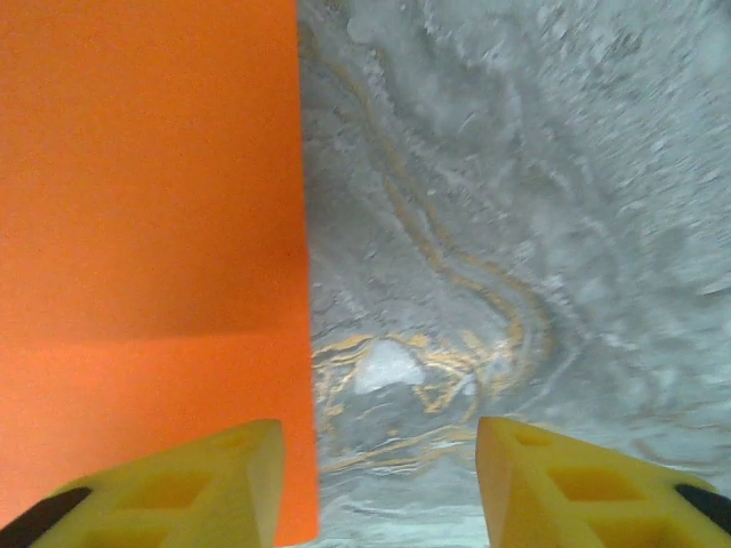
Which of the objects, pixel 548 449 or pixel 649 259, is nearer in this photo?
pixel 548 449

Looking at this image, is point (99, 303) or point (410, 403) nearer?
point (99, 303)

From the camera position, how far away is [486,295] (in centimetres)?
13.3

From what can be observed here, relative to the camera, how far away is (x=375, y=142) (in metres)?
0.113

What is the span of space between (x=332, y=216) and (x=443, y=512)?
11.5 cm

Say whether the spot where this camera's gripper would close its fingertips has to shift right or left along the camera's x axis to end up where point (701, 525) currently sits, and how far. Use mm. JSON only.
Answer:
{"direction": "right", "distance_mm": 38}

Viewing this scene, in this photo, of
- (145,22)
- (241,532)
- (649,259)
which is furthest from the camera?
(649,259)

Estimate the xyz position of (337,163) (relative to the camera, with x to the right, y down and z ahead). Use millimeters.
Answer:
(-8, -28, 113)

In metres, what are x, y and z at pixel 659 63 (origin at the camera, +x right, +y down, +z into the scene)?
(0.078, -0.057, 0.120)

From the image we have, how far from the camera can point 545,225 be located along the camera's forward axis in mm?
130

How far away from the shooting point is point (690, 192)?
135 millimetres

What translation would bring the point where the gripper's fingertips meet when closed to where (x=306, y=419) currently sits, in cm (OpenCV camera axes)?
(-2.1, 0.8, 4.1)

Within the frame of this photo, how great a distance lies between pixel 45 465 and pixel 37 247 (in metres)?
0.063

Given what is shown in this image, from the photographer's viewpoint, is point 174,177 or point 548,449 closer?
point 548,449

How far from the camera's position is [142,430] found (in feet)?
0.410

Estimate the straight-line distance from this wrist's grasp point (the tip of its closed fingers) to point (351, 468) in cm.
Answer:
6.0

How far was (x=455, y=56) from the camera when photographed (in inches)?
4.31

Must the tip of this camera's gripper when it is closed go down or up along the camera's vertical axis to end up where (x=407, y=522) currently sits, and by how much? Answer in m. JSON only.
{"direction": "down", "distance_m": 0.053}

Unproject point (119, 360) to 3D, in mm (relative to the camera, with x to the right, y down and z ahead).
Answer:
(-67, 23, 117)

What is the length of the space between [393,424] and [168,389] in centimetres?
6.8

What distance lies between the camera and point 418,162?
11.7 cm

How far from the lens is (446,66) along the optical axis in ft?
0.361

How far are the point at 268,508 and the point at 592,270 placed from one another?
11.2 centimetres

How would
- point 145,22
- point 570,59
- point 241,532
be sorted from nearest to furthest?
point 241,532, point 145,22, point 570,59

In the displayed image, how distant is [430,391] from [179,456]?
8.4cm

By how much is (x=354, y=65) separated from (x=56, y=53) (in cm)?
6.4

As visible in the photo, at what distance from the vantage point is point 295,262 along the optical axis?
0.119 meters
